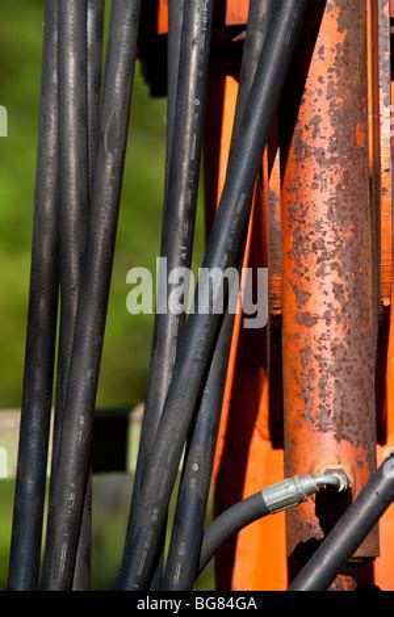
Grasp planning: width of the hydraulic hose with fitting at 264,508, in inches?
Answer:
0.7
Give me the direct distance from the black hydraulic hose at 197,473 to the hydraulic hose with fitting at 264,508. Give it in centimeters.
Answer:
5.7
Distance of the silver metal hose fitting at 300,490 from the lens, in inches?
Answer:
51.3
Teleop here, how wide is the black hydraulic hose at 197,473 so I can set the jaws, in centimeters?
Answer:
1.9
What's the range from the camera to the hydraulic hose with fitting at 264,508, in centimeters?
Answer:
129.5
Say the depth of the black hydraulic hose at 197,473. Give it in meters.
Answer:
1.316
